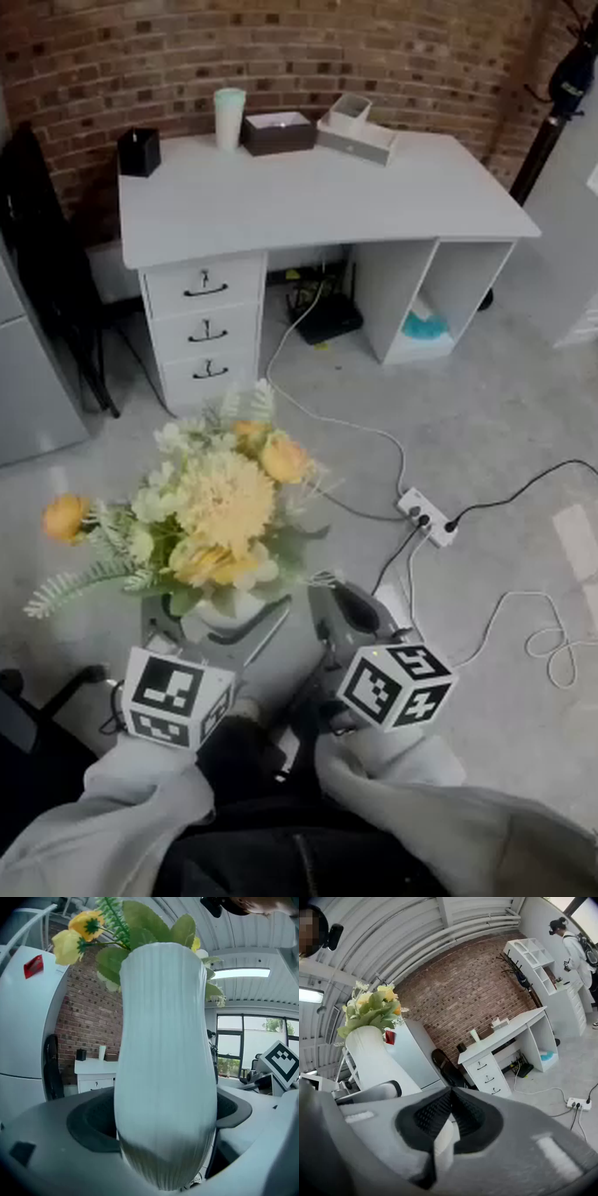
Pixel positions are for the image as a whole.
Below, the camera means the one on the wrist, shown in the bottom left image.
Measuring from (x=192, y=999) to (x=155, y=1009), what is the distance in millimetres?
33

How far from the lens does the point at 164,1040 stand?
2.42 inches

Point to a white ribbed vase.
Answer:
(165, 1089)

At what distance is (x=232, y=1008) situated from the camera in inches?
79.98

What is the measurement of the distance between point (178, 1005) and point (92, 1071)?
0.860m

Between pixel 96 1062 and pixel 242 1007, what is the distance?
13.168 feet

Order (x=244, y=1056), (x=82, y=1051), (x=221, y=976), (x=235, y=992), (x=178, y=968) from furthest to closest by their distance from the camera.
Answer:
(x=244, y=1056), (x=235, y=992), (x=221, y=976), (x=82, y=1051), (x=178, y=968)

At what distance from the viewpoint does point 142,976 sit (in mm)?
68

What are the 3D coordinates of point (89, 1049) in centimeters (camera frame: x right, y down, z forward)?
(-85.0, 4.6, 116.3)

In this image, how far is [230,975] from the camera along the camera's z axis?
3.316ft

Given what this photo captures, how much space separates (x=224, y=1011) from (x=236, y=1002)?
1.732ft

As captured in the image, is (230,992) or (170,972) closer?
(170,972)

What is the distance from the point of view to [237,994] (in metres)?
1.641

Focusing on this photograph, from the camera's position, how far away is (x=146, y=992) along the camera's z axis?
6.8 cm

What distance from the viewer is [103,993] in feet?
3.880

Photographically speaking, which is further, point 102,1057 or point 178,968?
point 102,1057

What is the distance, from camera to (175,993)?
6.3 centimetres

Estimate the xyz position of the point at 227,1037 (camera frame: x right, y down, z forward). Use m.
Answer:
(2.673, -0.338, 2.341)
